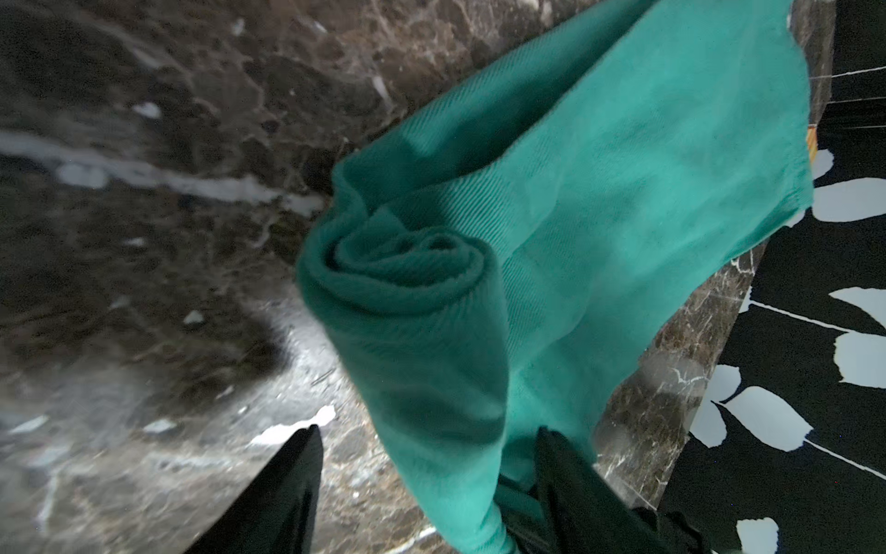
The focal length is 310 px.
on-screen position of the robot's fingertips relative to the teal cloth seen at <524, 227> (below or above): below
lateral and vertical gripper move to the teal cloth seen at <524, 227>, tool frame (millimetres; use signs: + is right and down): [+35, -47]
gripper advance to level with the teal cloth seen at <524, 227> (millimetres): 55
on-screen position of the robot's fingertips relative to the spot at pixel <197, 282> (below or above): below
